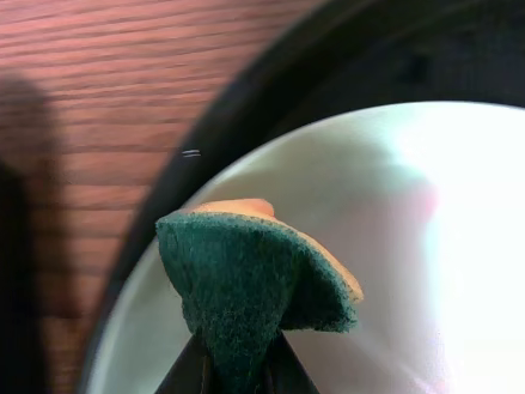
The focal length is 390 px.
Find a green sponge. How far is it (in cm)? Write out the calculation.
Position in the image: (260, 284)
Edges: (189, 327), (339, 271)
Size in pixels = √((339 − 189)² + (327 − 271)²) = 160 px
Actual size ≈ 3.5 cm
Distance = focal length × actual size / size in pixels = 390 × 3.5 / 160 = 8.5 cm
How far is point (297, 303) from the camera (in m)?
0.085
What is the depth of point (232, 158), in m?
0.134
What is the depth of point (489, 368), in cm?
11.1
